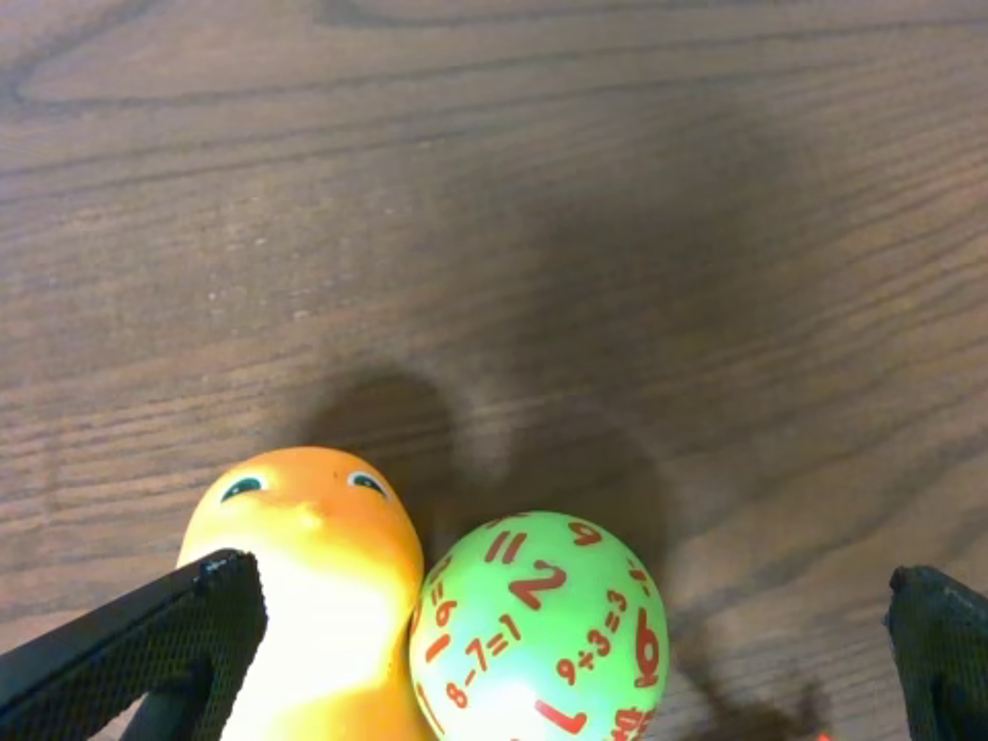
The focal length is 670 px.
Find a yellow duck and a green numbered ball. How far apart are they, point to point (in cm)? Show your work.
Yellow duck: at (303, 507), depth ≈ 15.6 cm
Green numbered ball: at (538, 618), depth ≈ 14.7 cm
Gap across the image ≈ 6.0 cm
Depth gap = 15.6 - 14.7 = 0.9 cm
Straight-line distance = sqrt(gap across the image^2 + depth gap^2) = sqrt(6.0^2 + 0.9^2) = 6.1 cm
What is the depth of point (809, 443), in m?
0.220
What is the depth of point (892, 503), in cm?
21.5
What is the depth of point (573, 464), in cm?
21.9
